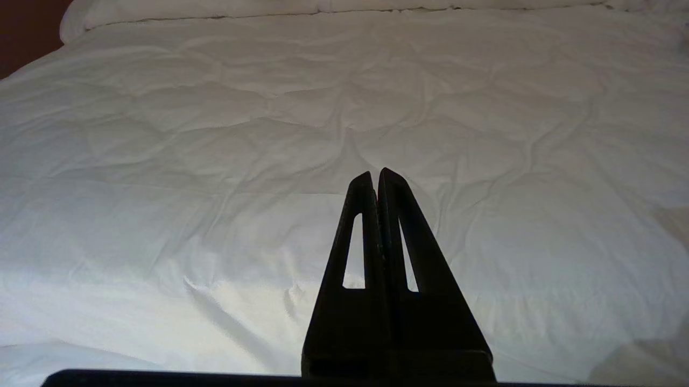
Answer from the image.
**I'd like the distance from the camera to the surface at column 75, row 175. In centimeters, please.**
52.9 cm

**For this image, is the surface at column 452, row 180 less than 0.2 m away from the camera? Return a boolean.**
false

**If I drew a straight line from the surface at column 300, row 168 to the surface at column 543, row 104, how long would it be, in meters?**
0.476 m

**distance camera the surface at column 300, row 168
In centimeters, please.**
52.3 cm

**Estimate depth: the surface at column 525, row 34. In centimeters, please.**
90.1 cm

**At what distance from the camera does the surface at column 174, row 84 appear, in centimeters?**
74.5 cm

